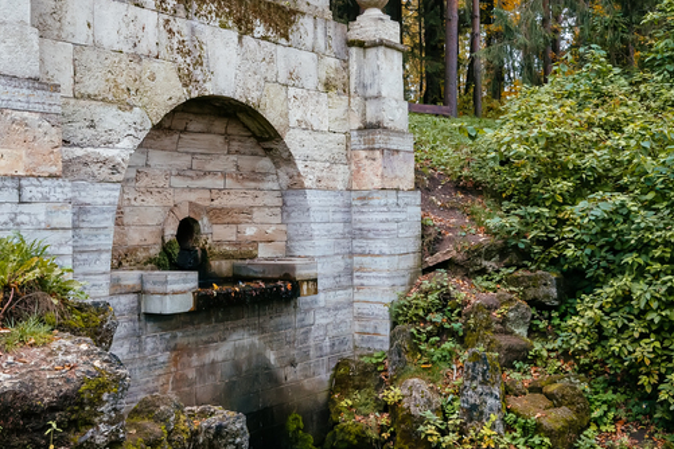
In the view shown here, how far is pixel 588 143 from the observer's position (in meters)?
7.64

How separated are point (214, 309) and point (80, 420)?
2.70m

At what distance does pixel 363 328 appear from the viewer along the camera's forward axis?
7.66 metres

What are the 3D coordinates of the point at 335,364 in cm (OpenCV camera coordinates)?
(-1, 143, 740)

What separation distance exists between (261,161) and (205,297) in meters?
1.75

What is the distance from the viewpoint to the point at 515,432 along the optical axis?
5.81 metres

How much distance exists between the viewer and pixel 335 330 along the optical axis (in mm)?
7511

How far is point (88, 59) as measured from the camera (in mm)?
5114

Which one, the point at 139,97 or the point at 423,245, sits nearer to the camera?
the point at 139,97

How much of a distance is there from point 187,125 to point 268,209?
1273 mm

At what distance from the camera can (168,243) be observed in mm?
6238

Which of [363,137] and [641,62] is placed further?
[641,62]

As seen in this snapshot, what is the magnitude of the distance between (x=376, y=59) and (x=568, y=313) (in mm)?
3262

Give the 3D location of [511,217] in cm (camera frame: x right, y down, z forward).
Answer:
(188, -9, 762)

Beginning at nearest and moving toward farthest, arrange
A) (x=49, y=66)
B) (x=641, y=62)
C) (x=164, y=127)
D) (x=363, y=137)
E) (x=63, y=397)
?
(x=63, y=397) < (x=49, y=66) < (x=164, y=127) < (x=363, y=137) < (x=641, y=62)

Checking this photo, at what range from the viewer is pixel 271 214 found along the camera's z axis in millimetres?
7204

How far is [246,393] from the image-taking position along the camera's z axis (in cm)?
666

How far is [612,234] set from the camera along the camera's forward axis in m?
6.50

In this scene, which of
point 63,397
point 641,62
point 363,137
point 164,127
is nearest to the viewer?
point 63,397

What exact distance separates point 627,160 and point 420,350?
276 centimetres

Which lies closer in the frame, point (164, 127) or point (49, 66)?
point (49, 66)

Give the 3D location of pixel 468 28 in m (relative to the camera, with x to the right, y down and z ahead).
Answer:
(3.84, -5.70, 20.42)

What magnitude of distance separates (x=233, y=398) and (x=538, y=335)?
9.67 feet
